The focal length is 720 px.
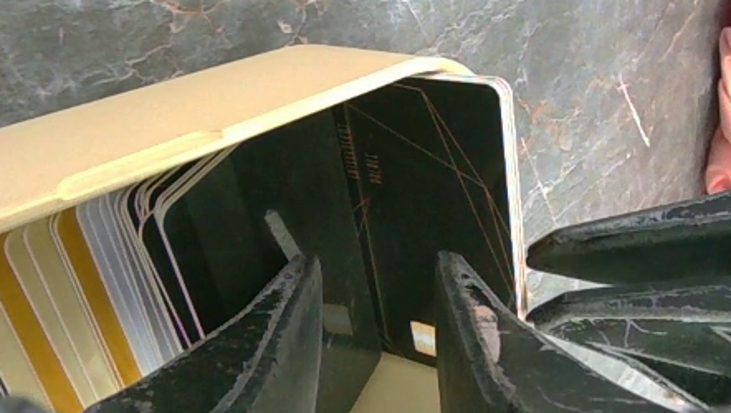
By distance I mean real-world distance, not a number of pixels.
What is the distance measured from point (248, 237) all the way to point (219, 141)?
0.216 feet

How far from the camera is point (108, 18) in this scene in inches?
5.28

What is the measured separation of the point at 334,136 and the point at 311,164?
1.0 cm

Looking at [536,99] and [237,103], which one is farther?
[536,99]

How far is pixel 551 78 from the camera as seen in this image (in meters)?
0.275

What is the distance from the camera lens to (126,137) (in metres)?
0.105

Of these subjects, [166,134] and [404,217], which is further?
[404,217]

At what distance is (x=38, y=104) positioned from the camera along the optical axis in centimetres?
12.9

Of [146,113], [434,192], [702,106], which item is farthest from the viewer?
[702,106]

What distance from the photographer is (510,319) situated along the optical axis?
10.6 centimetres

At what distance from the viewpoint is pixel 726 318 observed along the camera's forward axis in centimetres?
14.4

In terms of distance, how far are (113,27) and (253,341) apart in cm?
7.2

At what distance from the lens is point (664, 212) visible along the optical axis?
0.158 m

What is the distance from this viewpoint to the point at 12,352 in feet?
0.446

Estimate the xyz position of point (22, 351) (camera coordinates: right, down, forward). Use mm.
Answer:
(-65, 27, 137)

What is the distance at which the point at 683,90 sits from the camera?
0.402 m

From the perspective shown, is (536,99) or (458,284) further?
(536,99)

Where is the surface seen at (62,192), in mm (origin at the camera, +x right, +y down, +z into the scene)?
(-37, -2, 89)

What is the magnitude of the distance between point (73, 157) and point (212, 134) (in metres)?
0.019

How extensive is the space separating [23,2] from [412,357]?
13.4 centimetres

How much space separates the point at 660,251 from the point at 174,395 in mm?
118

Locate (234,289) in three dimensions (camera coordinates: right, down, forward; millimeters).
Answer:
(-31, 19, 170)

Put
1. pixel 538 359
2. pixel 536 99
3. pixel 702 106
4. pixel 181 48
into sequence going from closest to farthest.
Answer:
pixel 538 359 → pixel 181 48 → pixel 536 99 → pixel 702 106
